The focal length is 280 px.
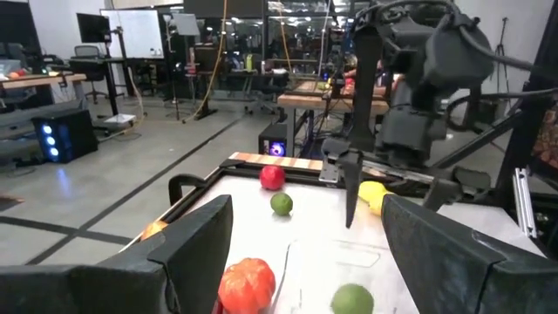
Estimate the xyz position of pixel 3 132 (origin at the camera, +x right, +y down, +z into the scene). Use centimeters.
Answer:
(-277.4, -27.6, 278.2)

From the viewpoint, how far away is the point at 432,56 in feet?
0.922

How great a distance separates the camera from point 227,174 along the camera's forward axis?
837mm

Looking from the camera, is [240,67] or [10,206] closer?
[10,206]

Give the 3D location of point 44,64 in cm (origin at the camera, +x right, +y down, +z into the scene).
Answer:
(-261.9, -104.8, 308.5)

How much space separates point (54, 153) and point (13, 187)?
0.532 metres

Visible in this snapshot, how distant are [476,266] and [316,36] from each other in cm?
484.3

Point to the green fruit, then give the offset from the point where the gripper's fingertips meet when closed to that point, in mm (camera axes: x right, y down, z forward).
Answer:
[350,299], offset (81, 165, 261)

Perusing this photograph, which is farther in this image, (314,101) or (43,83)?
(43,83)

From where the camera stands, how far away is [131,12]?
449.6cm

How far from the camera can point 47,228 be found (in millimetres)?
1913

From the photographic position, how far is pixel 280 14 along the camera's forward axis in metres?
4.385

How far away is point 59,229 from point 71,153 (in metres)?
1.377

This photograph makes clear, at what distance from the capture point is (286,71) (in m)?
4.293

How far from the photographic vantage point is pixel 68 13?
3984 mm

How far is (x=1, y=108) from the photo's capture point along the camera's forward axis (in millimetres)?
2564

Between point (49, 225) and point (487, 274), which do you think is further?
point (49, 225)

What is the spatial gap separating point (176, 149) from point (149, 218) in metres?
1.483
